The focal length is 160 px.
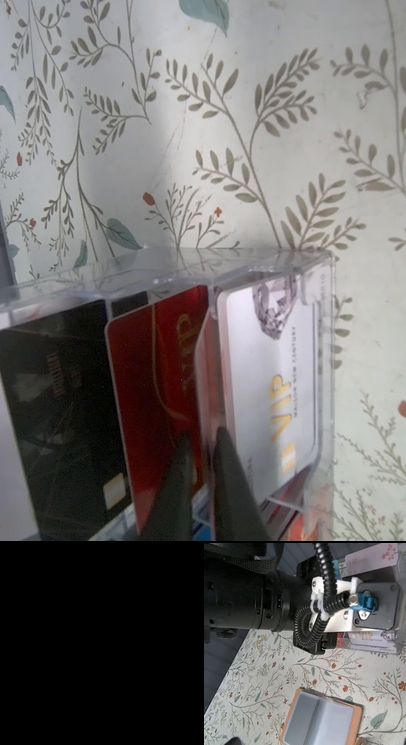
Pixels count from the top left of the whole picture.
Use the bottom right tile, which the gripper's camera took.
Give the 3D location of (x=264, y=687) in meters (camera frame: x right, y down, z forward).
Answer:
(-0.108, 0.114, 0.461)

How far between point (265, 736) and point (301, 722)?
0.124 m

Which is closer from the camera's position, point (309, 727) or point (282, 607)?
point (282, 607)

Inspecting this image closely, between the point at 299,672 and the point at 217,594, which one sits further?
the point at 299,672

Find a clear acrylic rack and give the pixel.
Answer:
(402, 569)

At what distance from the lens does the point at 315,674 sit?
1.172 ft

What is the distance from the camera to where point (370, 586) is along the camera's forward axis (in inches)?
4.89

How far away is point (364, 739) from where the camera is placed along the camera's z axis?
0.224 m

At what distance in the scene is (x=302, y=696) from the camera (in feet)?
1.102

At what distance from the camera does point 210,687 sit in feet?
2.285

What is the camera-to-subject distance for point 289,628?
183 millimetres

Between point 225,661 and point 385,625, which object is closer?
point 385,625

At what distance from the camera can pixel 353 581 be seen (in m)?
0.136

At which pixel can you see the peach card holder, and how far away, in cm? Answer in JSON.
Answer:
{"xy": [353, 728], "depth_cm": 23.7}

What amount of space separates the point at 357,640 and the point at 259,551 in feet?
0.677

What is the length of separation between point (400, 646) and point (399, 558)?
0.398ft

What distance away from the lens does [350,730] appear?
240mm

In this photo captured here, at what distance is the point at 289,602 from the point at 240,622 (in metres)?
0.050

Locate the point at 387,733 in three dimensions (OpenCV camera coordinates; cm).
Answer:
(11.5, 11.7, 21.1)
